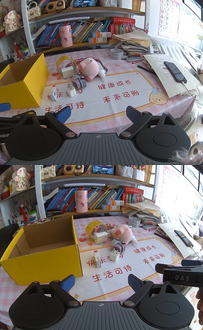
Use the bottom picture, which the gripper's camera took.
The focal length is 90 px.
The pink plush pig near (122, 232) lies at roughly 14 inches from the camera.
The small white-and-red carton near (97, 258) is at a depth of 12 inches.
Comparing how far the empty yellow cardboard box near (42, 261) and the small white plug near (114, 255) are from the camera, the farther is the small white plug.
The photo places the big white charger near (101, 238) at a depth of 15 inches.
